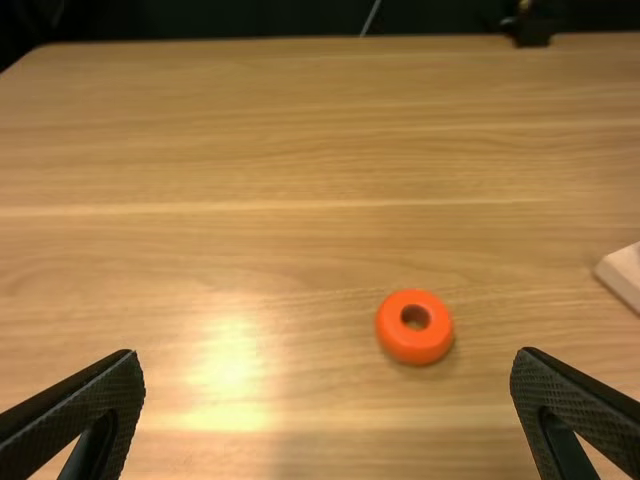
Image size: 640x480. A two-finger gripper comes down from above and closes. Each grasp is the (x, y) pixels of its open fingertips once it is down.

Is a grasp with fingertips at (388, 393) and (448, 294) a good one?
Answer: Yes

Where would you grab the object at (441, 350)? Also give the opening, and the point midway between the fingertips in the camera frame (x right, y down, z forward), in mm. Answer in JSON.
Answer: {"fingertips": [[357, 316], [468, 352]], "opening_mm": 64, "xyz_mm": [50, 55, 223]}

